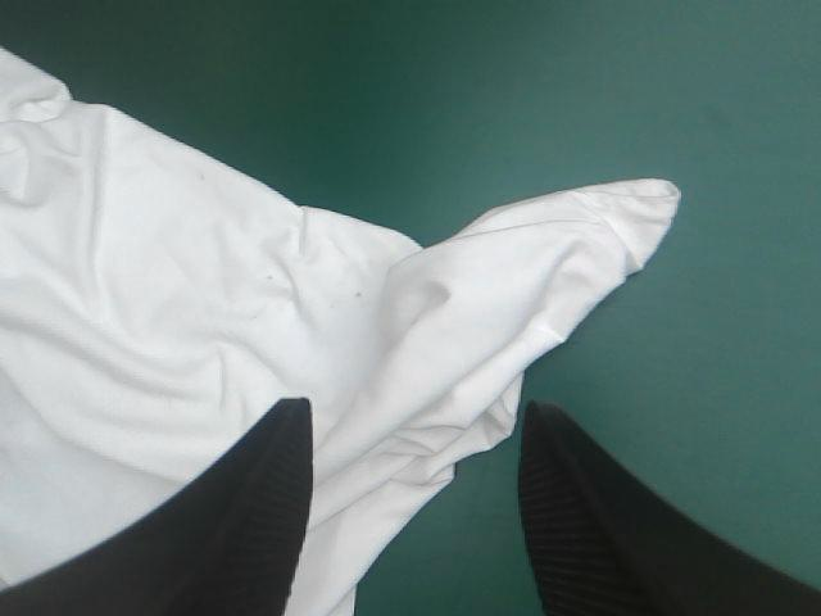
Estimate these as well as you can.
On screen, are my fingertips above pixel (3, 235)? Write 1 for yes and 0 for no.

0.

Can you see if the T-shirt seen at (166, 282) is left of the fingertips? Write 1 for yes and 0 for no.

1

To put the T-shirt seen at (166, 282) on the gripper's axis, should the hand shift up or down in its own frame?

To aim directly at the T-shirt seen at (166, 282), the end effector must shift, in its own frame, down.

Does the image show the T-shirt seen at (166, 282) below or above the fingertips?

The T-shirt seen at (166, 282) appears above the fingertips in the image.

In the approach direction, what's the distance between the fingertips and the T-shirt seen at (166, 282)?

The along-axis distance from the fingertips to the T-shirt seen at (166, 282) works out to 0.254 m.

